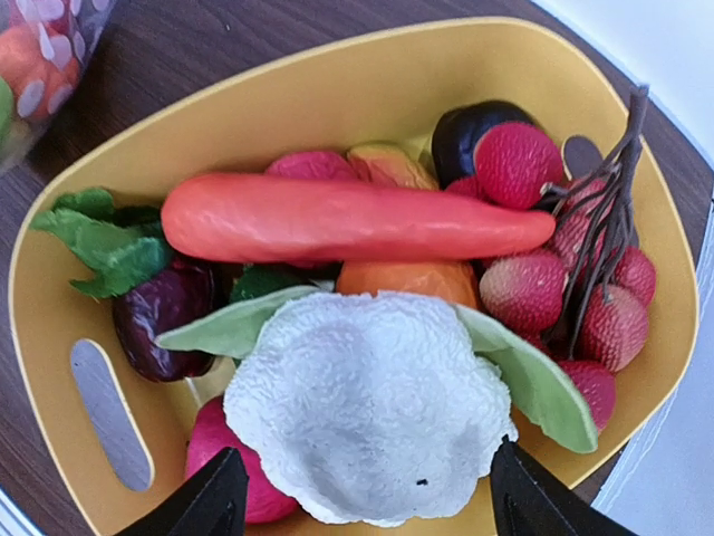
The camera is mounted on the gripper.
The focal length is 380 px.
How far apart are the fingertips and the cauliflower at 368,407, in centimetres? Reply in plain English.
Approximately 2.2 cm.
